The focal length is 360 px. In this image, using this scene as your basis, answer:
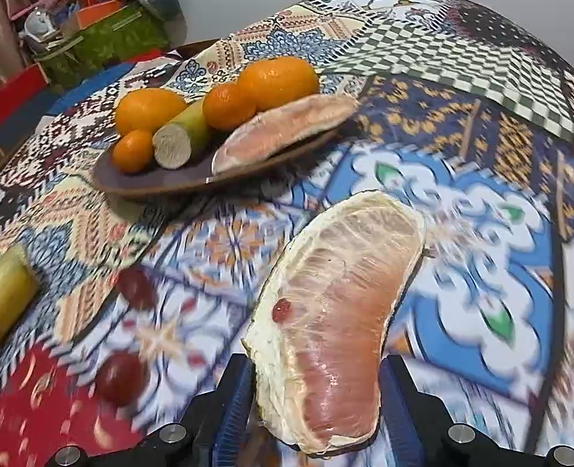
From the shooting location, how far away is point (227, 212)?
8.05 inches

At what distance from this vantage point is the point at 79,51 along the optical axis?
1.208 m

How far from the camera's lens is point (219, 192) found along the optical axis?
8.54 inches

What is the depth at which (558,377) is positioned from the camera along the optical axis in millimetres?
110

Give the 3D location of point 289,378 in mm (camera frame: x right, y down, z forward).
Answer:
(0, 42, 100)

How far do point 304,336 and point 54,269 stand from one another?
0.623ft

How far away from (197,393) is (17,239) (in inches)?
8.43

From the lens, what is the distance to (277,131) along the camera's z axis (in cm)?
22.6

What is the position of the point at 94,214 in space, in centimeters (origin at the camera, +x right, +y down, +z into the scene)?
(-13.8, -1.7, 23.5)

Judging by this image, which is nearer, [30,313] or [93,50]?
[30,313]

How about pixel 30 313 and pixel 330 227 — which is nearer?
pixel 330 227

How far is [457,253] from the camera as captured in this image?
0.151m

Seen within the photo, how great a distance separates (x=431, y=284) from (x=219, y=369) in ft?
0.311

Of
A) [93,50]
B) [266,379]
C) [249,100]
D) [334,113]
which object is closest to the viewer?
[266,379]

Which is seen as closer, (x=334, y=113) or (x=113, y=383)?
(x=113, y=383)

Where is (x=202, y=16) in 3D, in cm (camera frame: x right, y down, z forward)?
(-39.7, -100.2, 141.3)

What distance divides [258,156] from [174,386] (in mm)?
138

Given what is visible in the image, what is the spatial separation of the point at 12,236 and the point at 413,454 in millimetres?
311

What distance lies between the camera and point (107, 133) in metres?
0.321

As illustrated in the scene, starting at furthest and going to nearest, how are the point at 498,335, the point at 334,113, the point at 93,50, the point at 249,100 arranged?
the point at 93,50
the point at 249,100
the point at 334,113
the point at 498,335

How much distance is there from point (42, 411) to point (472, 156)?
0.283 meters

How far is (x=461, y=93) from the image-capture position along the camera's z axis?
26.3 centimetres

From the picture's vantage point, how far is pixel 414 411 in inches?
3.04
